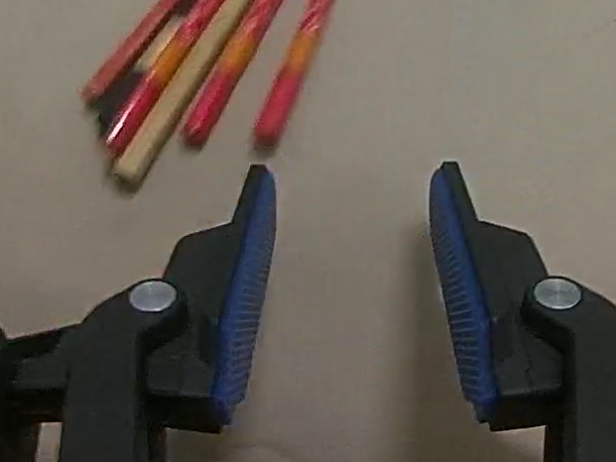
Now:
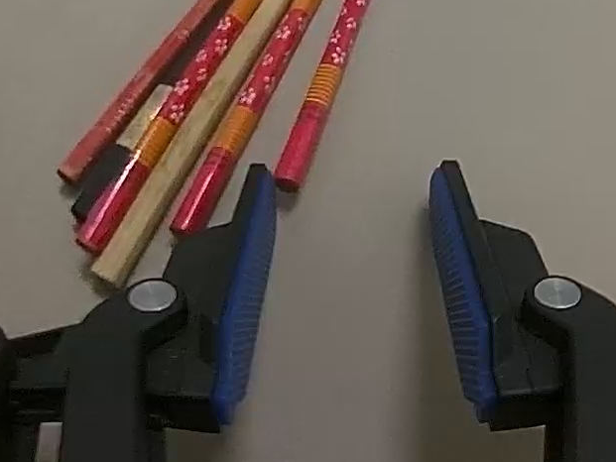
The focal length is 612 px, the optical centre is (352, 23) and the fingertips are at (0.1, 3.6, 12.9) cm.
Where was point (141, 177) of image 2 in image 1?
[156, 93]
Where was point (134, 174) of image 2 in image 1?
[149, 91]
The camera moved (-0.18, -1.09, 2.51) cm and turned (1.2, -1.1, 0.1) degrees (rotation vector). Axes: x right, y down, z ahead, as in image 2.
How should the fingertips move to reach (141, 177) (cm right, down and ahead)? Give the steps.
Match in image 1: (156, 93)
Lens distortion: too large to triangulate
Depth by eye ≈ 12.9 cm
Right of the camera ≈ -4.8 cm
Down from the camera ≈ 3.5 cm
Offset = (right, down, depth) - fingertips = (-4.8, 3.5, 12.9) - (0.1, 3.6, 12.9) = (-4.9, -0.1, 0.0) cm
Between the fingers? maybe
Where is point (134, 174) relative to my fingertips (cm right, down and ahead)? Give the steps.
Match in image 1: (149, 91)
Lens distortion: too large to triangulate
Depth by eye ≈ 12.8 cm
Right of the camera ≈ -4.9 cm
Down from the camera ≈ 3.4 cm
Offset = (right, down, depth) - fingertips = (-4.9, 3.4, 12.8) - (0.1, 3.6, 12.9) = (-5.0, -0.2, -0.1) cm
Between the fingers? no
